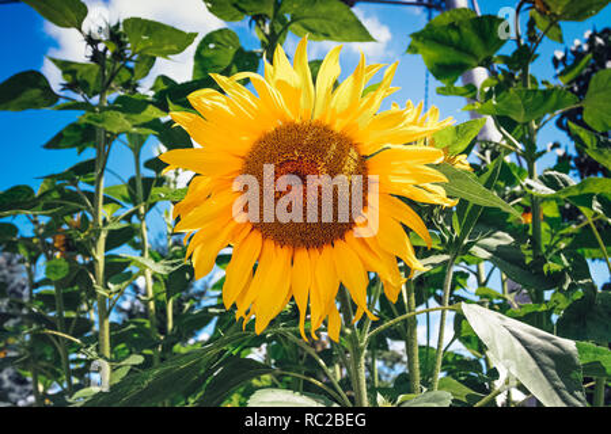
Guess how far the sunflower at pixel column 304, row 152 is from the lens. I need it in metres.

0.53

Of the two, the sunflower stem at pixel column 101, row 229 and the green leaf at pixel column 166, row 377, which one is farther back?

sunflower stem

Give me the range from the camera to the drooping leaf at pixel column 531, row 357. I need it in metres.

0.49

